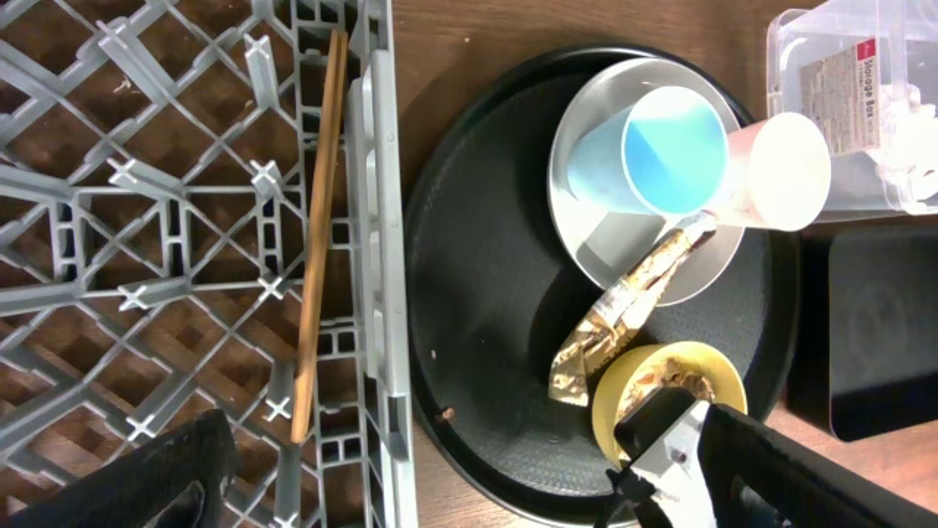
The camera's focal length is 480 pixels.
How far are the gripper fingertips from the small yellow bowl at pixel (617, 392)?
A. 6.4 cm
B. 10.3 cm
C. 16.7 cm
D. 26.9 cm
D.
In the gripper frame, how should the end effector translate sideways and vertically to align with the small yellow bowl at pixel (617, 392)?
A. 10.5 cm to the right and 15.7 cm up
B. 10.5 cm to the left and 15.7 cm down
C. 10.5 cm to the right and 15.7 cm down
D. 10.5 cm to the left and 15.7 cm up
C.
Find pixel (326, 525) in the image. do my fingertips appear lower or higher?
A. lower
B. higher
B.
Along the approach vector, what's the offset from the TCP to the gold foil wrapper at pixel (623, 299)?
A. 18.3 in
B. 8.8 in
B.
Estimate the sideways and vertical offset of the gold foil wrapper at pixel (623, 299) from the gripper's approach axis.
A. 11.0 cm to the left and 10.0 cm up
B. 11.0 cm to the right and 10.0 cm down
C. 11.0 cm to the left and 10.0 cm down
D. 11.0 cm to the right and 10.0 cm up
B.
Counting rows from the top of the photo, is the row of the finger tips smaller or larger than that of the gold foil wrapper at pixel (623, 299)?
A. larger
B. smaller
A.
